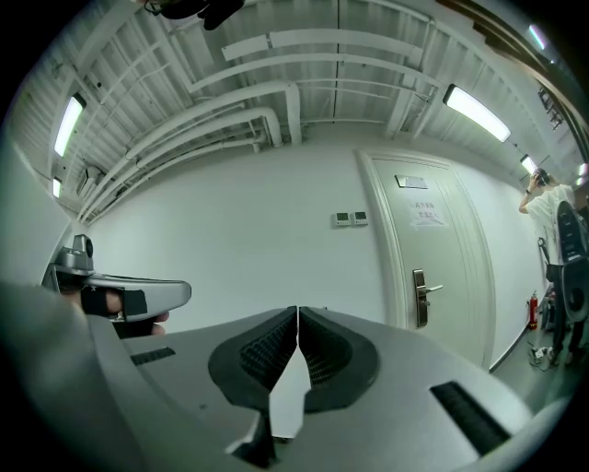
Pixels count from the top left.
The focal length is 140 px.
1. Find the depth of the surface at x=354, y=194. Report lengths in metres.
0.902 m
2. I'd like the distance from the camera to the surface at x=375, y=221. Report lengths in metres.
0.826 m
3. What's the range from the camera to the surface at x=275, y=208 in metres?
0.913 m
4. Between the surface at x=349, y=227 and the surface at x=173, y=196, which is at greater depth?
the surface at x=173, y=196
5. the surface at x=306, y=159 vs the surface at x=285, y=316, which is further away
the surface at x=306, y=159
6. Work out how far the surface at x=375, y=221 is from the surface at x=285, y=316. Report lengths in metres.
0.907 m
